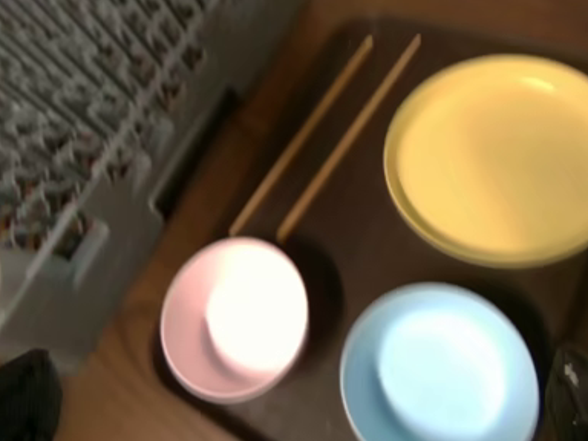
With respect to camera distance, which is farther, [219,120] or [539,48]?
[219,120]

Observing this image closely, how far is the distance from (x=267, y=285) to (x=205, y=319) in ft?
0.203

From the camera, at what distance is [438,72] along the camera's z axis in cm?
46.0

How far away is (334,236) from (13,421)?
1.169ft

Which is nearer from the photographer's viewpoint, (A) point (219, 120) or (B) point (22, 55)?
(A) point (219, 120)

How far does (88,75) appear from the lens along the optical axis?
0.582 metres

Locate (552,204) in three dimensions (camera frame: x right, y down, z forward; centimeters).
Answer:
(19.9, -1.2, 38.0)

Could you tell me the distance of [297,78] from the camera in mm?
510

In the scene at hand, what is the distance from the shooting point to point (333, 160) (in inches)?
17.95

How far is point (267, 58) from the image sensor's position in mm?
534

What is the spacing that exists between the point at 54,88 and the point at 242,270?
36.1 cm

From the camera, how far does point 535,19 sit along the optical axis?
0.454 meters

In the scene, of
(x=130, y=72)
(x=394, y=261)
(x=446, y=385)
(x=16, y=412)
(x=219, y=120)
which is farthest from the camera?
(x=130, y=72)

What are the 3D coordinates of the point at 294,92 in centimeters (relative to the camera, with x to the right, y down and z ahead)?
(0.1, -13.0, 50.1)

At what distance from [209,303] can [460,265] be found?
0.694ft

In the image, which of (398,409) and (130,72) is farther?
(130,72)

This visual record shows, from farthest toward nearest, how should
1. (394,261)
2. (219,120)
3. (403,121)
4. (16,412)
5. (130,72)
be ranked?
(130,72), (219,120), (403,121), (394,261), (16,412)

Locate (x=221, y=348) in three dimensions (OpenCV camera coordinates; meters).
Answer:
(-0.060, 0.107, 0.417)

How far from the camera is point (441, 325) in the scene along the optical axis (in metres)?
0.364

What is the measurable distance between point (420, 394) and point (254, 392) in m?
0.117

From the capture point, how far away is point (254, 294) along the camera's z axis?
42.3 centimetres

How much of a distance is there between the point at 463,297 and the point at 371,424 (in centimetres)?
10.8

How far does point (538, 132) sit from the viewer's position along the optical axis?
0.405 metres
